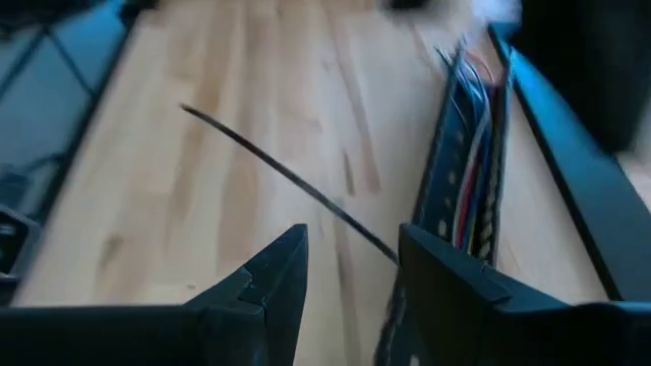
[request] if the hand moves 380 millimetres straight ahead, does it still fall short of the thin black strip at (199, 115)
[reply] No.
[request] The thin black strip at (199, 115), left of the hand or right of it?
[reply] Left.
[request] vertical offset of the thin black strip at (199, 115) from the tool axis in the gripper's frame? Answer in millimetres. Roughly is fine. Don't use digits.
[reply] Up: three millimetres.
